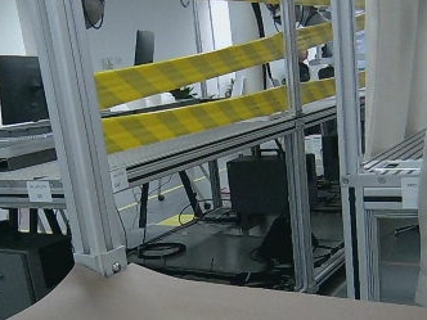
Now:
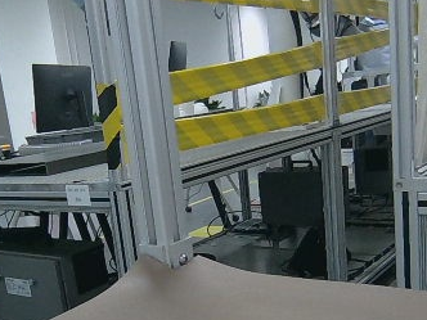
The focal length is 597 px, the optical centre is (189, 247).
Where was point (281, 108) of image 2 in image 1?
[242, 100]
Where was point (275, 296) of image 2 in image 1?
[197, 303]
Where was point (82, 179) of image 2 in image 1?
[43, 175]
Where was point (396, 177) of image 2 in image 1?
[343, 174]
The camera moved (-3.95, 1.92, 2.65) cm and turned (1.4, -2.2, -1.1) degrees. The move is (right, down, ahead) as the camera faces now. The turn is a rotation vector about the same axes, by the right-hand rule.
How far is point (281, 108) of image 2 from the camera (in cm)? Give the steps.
Match in image 1: (242, 100)
Lens distortion: small
Without the rotation = (242, 100) rotated by (-1.4, 2.2, 1.1) degrees = (268, 116)
Disparity in x = 268 - 281 = -13 px
Pixels from centre = 268 - 189 = 79 px
Depth = (focal length × move right - pixels from centre × move ahead) / disparity = (597 × (-3.95) - 79 × 2.65) / (-13) = (-2358.15 - 209.35) / (-13) = -2567.5 / (-13) = 197.5 cm
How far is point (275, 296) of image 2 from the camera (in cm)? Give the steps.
Match in image 1: (197, 303)
Lens distortion: small
Without the rotation = (197, 303) rotated by (-1.4, 2.2, 1.1) degrees = (219, 318)
Disparity in x = 219 - 275 = -56 px
Pixels from centre = 219 - 189 = 30 px
Depth = (focal length × move right - pixels from centre × move ahead) / disparity = (597 × (-3.95) - 30 × 2.65) / (-56) = (-2358.15 - 79.5) / (-56) = -2437.65 / (-56) = 43.5 cm
